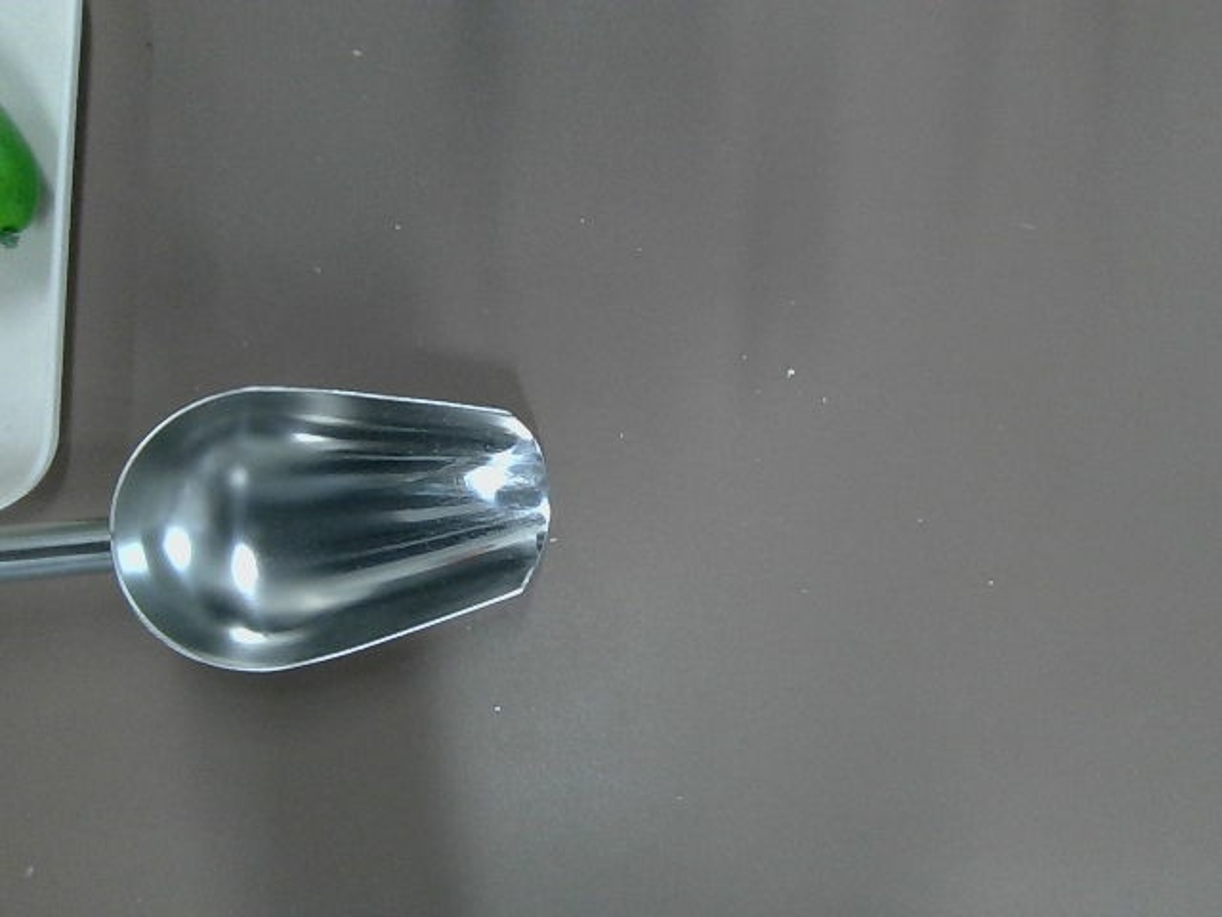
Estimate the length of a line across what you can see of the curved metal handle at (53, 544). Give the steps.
Real size ≈ 1.6 cm
Edges: (52, 524), (56, 574)
Apparent size = √((56 - 52)² + (574 - 524)²) = 50 px
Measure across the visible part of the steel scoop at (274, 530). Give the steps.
Real size ≈ 9.7 cm
Edges: (274, 388), (274, 669)
Apparent size = 669 - 388 = 281 px
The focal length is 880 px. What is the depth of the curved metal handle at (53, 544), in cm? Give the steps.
Depth = focal length × real size / apparent size = 880 × 1.6 / 50 = 28.2 cm
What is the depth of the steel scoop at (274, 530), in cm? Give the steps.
Depth = focal length × real size / apparent size = 880 × 9.7 / 281 = 30.4 cm
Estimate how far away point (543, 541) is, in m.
0.34
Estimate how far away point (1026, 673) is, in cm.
36.4
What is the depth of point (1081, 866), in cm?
37.3
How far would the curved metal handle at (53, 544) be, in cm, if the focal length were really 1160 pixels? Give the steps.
Depth = focal length × real size / apparent size = 1160 × 1.6 / 50 = 37.1 cm
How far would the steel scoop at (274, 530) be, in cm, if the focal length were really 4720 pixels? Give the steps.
Depth = focal length × real size / apparent size = 4720 × 9.7 / 281 = 162.9 cm
